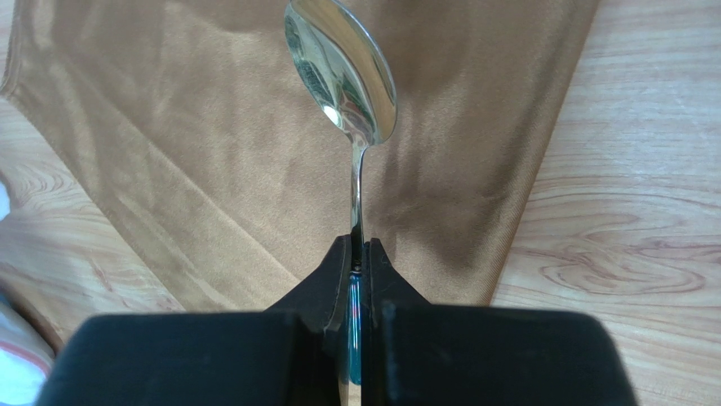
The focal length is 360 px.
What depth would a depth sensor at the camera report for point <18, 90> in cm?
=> 24.6
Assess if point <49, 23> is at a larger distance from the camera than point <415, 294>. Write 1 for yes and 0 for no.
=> 1
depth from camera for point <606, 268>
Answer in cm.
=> 12.6
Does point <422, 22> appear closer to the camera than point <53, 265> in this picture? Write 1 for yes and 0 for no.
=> 1
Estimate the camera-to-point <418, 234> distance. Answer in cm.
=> 15.4
